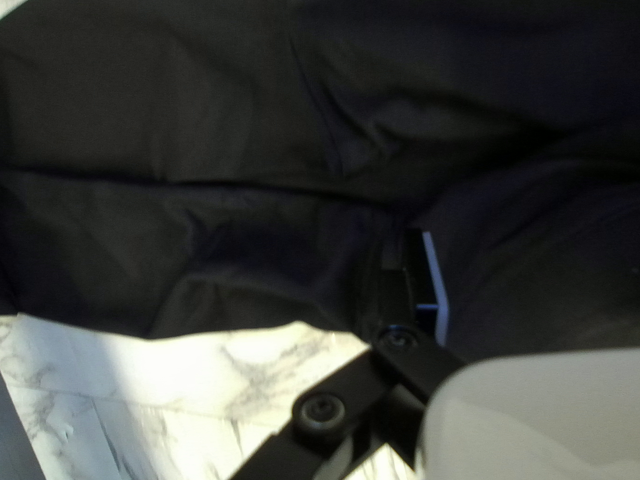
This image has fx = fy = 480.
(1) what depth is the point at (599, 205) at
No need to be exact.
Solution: 0.15m
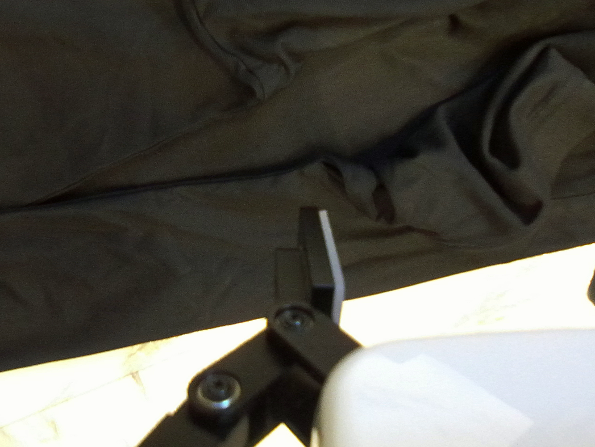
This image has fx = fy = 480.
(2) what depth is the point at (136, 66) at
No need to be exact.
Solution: 0.27m
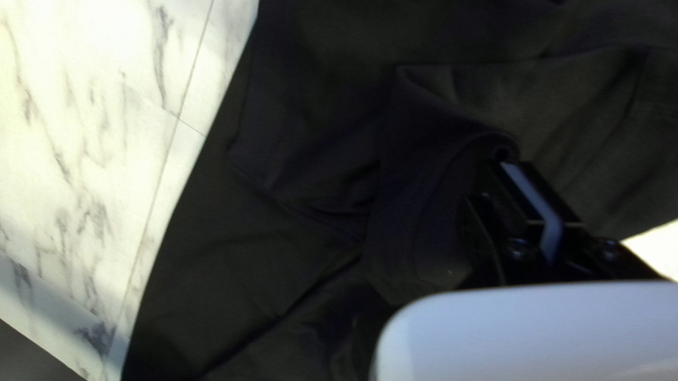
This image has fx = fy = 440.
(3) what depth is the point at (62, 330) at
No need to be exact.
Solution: 0.53m
